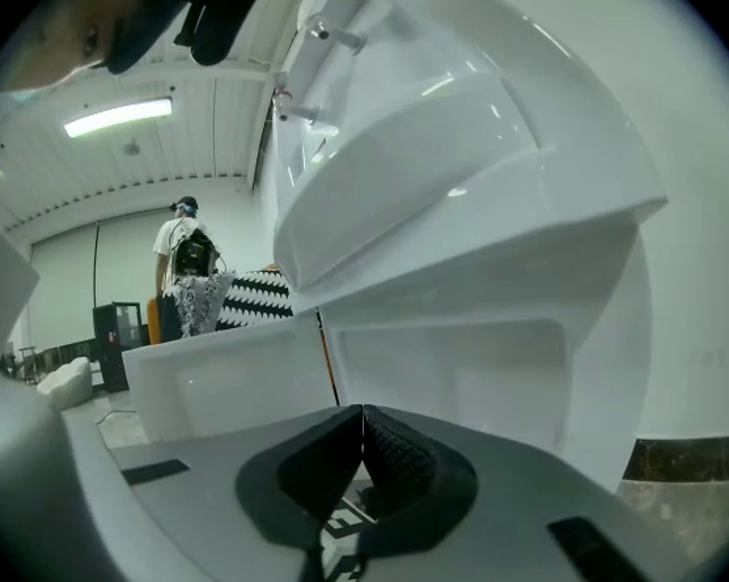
- Report the depth value at the person at column 190, row 277.
- 0.450 m.
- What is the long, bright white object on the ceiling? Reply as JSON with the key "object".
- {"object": "ceiling light"}
- Estimate depth: the surface at column 368, row 309.
- 0.175 m.
- Estimate the distance between the camera and the surface at column 320, row 215.
- 0.091 m.
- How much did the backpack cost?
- I can't tell the backpack's price from the photo.
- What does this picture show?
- A fisheye view past a gripper's dark fingers shows a glossy white sink-like fixture with metal taps in a large white room, with someone wearing a backpack in the background.
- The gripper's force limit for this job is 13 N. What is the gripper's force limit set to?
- 13 N
